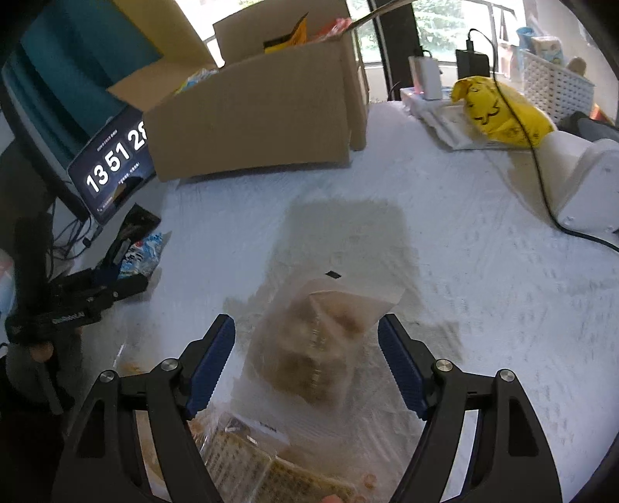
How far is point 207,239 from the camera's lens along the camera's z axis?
226mm

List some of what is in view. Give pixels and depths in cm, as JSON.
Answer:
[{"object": "blue-and-white packet", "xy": [142, 252], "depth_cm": 22.6}, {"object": "bench", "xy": [483, 271], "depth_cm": 12.6}]

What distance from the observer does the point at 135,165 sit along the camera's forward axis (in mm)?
369

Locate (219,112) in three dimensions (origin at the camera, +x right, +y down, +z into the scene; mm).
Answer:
(-88, -143, 201)

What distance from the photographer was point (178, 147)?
0.240 meters

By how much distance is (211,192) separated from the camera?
278mm

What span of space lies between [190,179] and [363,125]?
10.21 inches

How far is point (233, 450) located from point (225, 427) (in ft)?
0.096

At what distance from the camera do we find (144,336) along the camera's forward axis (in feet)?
0.583

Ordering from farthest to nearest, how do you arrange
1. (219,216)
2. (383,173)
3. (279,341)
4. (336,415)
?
(219,216) > (383,173) > (279,341) > (336,415)

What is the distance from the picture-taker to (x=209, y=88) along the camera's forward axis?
0.609 ft

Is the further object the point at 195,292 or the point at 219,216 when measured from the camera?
the point at 219,216

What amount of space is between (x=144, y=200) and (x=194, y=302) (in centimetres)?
28.5

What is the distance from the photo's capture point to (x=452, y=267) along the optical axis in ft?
0.447

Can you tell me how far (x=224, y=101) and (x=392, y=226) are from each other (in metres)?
0.196

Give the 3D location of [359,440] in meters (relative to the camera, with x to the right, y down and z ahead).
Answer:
(0.029, 0.100, 0.096)

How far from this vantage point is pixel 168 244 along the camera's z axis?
0.245 meters

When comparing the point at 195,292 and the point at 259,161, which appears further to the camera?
the point at 259,161
